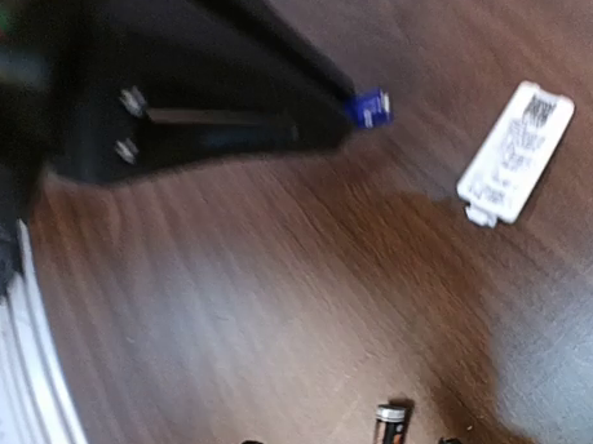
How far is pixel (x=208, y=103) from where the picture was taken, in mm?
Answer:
110
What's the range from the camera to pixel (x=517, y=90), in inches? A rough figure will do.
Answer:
6
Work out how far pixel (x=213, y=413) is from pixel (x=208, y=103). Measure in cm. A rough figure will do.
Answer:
14
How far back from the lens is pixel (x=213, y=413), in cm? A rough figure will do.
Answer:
18
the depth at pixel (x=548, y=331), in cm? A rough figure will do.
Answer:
13
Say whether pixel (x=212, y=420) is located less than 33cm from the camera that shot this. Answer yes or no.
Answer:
yes
